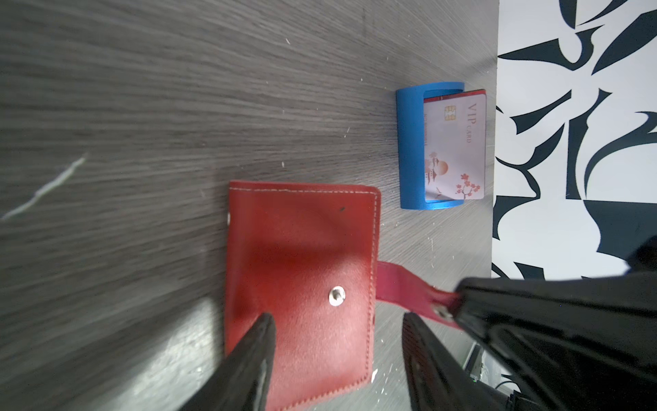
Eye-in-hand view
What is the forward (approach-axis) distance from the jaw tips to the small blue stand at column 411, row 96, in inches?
6.1 in in the pointing direction.
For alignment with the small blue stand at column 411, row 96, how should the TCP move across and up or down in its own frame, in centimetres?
Go 7.1 cm to the right and 7.3 cm up.
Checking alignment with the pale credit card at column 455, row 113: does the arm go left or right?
The answer is right.
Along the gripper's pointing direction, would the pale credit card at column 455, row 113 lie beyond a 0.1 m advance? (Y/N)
Y
